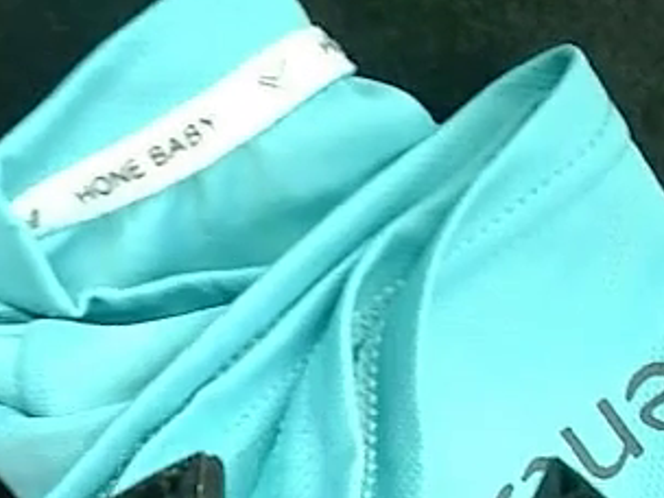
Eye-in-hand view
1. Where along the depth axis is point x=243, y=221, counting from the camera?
around 18 centimeters
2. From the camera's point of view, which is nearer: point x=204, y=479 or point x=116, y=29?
point x=204, y=479
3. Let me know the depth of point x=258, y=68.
around 17 centimeters
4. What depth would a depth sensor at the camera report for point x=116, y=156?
around 17 centimeters
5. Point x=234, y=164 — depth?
around 18 centimeters
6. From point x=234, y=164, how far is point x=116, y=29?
around 4 centimeters
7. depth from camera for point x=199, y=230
around 18 centimeters
